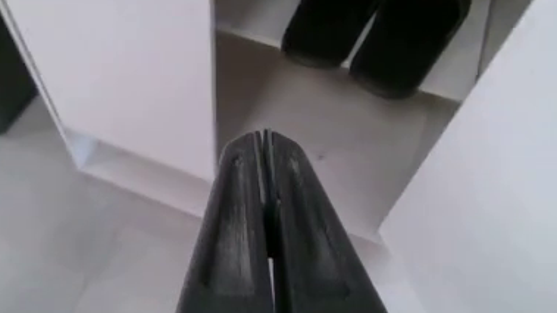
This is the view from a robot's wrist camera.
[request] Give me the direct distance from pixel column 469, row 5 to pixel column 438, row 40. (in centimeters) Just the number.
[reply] 7.0
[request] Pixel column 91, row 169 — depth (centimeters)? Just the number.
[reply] 88.3
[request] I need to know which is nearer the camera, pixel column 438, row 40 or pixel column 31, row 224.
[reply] pixel column 438, row 40
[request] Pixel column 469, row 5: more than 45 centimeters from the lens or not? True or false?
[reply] True.
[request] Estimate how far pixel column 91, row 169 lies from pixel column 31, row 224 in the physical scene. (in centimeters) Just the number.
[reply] 14.5
